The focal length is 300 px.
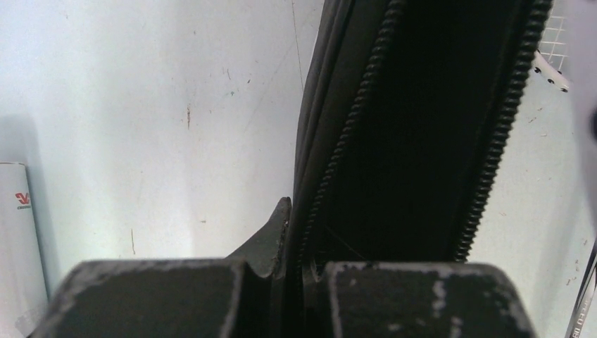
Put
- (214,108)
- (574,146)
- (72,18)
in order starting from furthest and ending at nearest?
(72,18)
(214,108)
(574,146)

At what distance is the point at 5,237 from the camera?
11.89 inches

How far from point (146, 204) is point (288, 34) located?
21.4cm

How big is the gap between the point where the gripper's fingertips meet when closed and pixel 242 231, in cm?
14.4

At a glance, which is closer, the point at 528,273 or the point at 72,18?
the point at 528,273

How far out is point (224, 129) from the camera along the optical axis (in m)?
0.280

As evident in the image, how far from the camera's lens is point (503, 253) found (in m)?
0.230

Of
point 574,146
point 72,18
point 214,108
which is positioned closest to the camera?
point 574,146

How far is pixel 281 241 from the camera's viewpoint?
0.092 m

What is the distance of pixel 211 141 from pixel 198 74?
0.064 m

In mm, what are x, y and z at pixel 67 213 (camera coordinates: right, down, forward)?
(-251, 47, 324)

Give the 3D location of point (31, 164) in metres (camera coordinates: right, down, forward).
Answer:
(-0.299, -0.006, 0.333)

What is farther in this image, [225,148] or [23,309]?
[23,309]

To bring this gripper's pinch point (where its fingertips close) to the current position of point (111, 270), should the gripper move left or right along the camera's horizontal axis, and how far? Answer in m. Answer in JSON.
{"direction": "left", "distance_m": 0.020}

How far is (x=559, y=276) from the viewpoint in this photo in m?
0.222

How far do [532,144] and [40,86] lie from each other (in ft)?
1.556

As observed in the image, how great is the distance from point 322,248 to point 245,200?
200 mm

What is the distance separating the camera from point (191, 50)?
286 millimetres

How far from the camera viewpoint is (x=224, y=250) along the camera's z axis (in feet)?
0.929

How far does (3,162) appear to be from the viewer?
342 mm

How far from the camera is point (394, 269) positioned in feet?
0.111

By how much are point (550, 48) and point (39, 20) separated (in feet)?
1.579

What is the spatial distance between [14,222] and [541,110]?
0.489 m

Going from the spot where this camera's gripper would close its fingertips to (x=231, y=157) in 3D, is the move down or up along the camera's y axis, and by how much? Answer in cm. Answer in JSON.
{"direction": "up", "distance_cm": 2.9}

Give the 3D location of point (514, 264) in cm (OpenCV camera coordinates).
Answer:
(16.4, 7.2, 22.9)

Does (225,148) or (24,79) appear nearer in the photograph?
(225,148)

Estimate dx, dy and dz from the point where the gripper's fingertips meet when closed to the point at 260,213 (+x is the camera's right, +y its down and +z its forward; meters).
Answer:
(-0.035, 0.021, 0.125)
